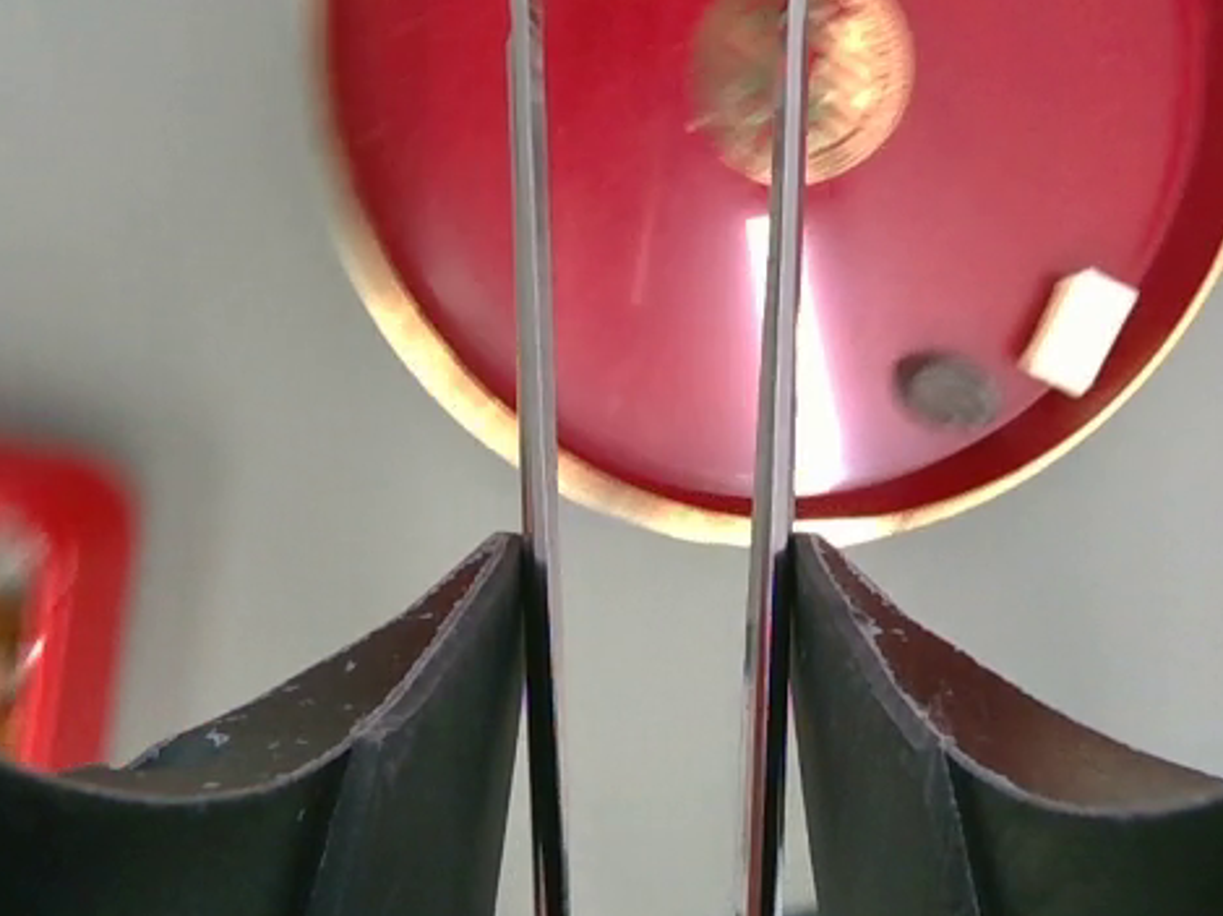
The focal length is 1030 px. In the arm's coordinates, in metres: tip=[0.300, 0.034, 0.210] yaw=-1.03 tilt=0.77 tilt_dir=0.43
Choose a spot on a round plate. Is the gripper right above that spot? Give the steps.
Round plate: pixel (1044, 3)
Going straight down, the gripper lands at: (603, 410)
Gap right in the picture ≈ 0.147 m
Gap up in the picture ≈ 0.137 m
Picture right, in the arm's axes = (cos(yaw), sin(yaw)) = (cos(-1.03), sin(-1.03)) = (0.515, -0.857)
Picture up, in the arm's axes = (-sin(yaw), cos(yaw)) = (0.857, 0.515)
Move = gap right × picture right + gap up × picture up = 0.147 × (0.515, -0.857) + 0.137 × (0.857, 0.515) = (0.193, -0.055) m
Goal = tip + move = (0.300, 0.034) + (0.193, -0.055) = (0.493, -0.021) m
Length of the move = √(0.193² + (-0.055)²) = 0.201 m
Lined up (within 0.02 m)? 0.201 ≥ 0.02, so no
